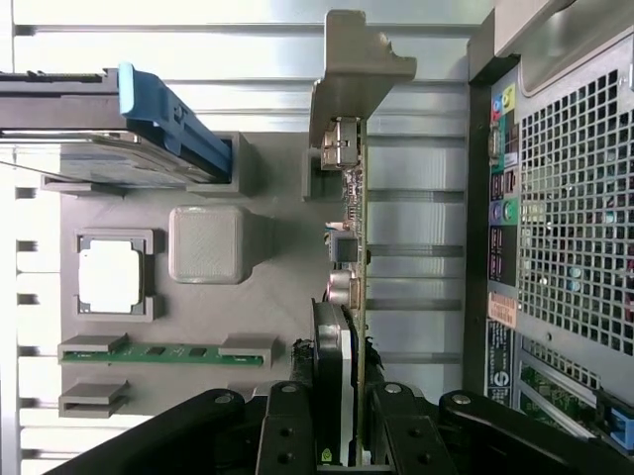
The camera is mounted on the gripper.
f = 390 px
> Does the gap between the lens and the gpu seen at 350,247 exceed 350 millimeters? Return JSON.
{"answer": false}
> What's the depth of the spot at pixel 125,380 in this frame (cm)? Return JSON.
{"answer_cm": 28.5}
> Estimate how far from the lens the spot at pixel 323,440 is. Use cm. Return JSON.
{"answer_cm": 12.3}
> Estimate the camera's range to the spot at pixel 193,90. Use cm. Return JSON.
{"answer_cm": 28.6}
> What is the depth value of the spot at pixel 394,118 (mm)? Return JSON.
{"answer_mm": 282}
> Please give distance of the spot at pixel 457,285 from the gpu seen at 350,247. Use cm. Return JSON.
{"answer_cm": 17.2}
